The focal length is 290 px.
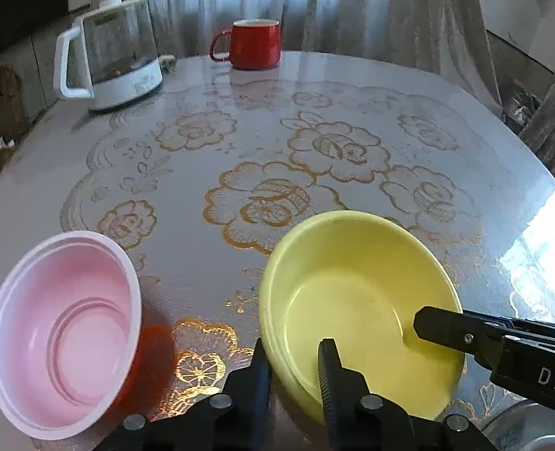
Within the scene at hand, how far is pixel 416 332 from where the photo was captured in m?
0.14

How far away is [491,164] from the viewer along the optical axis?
31.9cm

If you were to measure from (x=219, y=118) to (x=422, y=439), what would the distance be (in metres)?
0.34

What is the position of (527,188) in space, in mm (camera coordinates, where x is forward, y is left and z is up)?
(300, -366, 75)

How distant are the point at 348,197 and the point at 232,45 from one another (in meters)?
0.37

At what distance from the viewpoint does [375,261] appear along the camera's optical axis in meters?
0.17

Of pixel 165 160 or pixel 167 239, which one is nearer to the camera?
pixel 167 239

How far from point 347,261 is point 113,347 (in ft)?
0.52

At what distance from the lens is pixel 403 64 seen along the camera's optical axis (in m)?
1.31

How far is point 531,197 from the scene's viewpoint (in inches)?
11.27

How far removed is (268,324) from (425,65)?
5.599 feet

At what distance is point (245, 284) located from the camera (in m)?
0.18

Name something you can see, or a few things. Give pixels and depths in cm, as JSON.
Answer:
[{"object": "yellow bowl", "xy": [356, 319], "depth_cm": 15.7}, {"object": "kettle", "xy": [111, 64], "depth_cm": 31.2}, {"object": "bench", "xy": [343, 171], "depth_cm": 26.3}, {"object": "red mug", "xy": [255, 43], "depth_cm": 40.5}, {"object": "pink bowl", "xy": [65, 342], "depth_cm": 13.8}]

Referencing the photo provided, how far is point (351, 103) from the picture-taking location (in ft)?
1.22

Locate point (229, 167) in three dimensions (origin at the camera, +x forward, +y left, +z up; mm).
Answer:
(257, 44, 54)

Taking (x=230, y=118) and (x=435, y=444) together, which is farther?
(x=230, y=118)

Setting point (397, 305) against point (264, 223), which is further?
point (264, 223)

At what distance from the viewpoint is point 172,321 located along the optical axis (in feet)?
0.53
